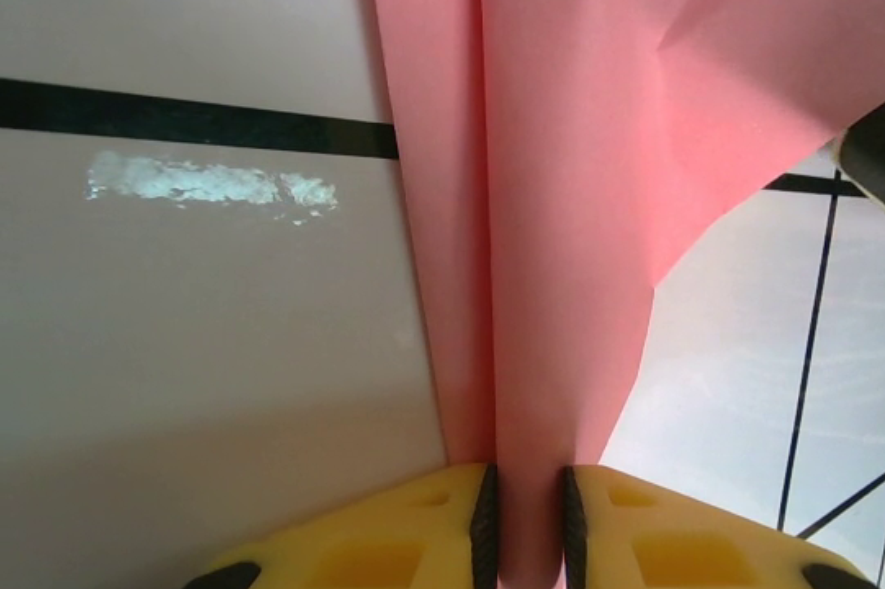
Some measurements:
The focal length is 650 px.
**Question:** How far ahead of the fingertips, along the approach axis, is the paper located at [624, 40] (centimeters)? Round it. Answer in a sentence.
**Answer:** Along the gripper's pointing direction, the paper located at [624, 40] lies ahead of the fingertips by 2 cm.

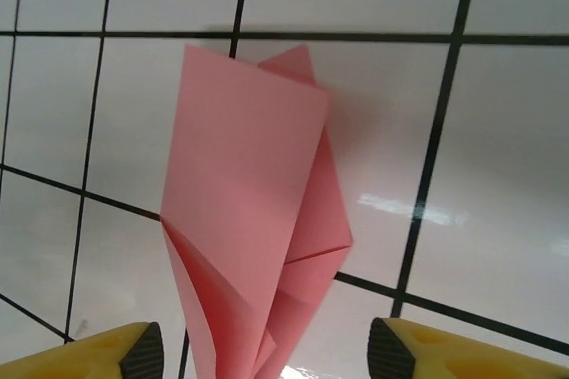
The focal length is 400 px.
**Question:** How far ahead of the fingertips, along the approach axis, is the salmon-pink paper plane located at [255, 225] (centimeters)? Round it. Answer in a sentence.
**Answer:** Along the gripper's pointing direction, the salmon-pink paper plane located at [255, 225] lies ahead of the fingertips by 7 cm.

